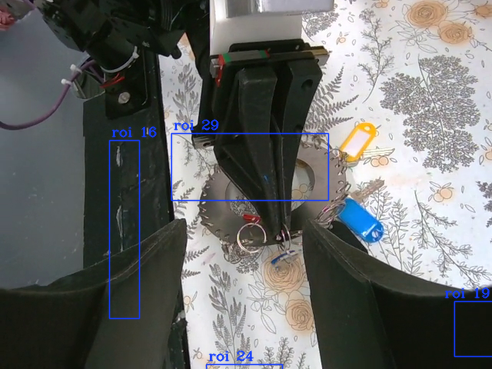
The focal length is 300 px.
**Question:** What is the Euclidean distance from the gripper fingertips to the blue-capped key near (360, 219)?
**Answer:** 16 centimetres

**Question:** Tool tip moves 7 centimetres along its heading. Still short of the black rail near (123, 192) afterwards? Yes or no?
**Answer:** yes

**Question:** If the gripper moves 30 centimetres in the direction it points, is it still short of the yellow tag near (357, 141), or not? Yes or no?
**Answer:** no

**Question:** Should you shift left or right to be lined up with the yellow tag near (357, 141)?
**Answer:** right

